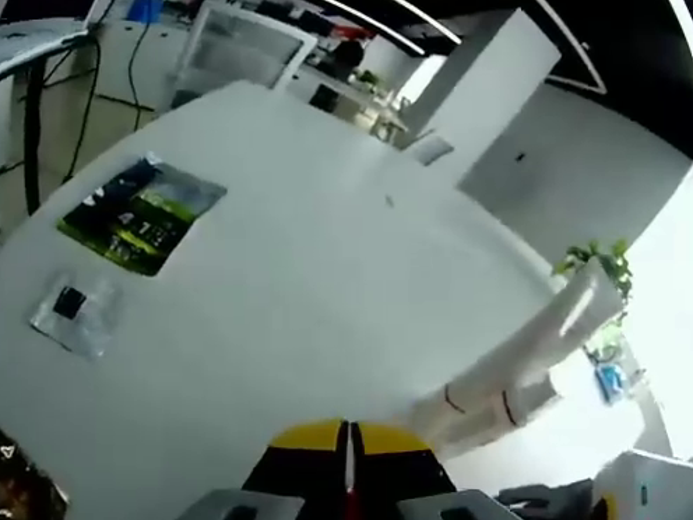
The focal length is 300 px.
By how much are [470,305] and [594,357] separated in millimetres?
817

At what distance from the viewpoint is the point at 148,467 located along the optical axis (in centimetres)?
10.2

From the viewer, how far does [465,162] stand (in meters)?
2.877

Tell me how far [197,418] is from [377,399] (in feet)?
0.458

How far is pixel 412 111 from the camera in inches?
114.77

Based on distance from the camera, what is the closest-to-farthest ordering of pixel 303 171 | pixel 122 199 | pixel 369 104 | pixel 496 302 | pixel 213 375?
pixel 213 375, pixel 122 199, pixel 303 171, pixel 496 302, pixel 369 104

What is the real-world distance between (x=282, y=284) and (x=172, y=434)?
15.9 centimetres

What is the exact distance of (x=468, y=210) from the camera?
3.224ft

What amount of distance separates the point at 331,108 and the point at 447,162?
1.516 m

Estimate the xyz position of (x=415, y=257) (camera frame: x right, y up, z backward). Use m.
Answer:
(0.106, 0.004, -0.447)

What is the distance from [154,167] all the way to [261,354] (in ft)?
0.824

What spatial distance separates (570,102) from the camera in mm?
2467

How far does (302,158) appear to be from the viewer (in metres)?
0.505

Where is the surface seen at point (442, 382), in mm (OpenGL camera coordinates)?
(97, -122, -271)

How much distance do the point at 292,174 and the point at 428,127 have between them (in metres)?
2.633

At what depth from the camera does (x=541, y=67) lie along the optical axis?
2117 millimetres

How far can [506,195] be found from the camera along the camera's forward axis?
10.041ft

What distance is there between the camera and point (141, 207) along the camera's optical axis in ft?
0.747

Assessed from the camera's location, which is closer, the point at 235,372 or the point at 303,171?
the point at 235,372

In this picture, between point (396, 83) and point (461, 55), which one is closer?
point (461, 55)

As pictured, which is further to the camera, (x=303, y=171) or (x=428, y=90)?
(x=428, y=90)

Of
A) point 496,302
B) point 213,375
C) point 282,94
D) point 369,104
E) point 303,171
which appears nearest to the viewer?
point 213,375

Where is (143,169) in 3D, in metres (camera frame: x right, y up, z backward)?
(-0.225, 0.106, -0.263)
